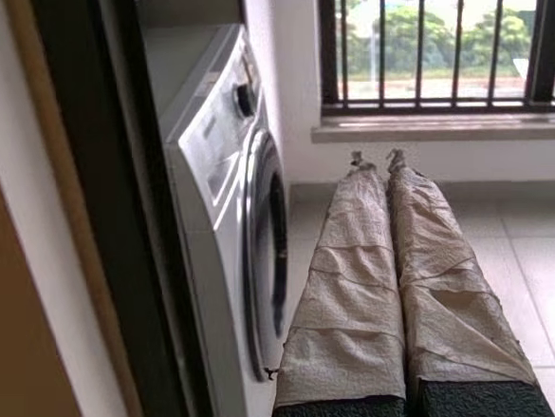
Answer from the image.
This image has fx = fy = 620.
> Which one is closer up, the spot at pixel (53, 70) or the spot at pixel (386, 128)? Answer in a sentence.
Of the two, the spot at pixel (53, 70) and the spot at pixel (386, 128), the one nearest the camera is the spot at pixel (53, 70).
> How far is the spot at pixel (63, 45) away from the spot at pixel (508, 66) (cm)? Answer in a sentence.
As the crow flies, the spot at pixel (63, 45) to the spot at pixel (508, 66) is 202.3cm.
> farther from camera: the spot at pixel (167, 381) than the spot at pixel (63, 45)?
yes
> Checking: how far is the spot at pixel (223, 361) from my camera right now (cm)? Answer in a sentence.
The spot at pixel (223, 361) has a depth from the camera of 98.5cm.
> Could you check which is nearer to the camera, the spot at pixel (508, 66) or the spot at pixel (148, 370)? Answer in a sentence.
Looking at the spot at pixel (508, 66) and the spot at pixel (148, 370), what sits nearer the lens is the spot at pixel (148, 370).
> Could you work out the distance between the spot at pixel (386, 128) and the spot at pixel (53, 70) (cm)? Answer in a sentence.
The direct distance between the spot at pixel (386, 128) and the spot at pixel (53, 70) works out to 186.3cm.
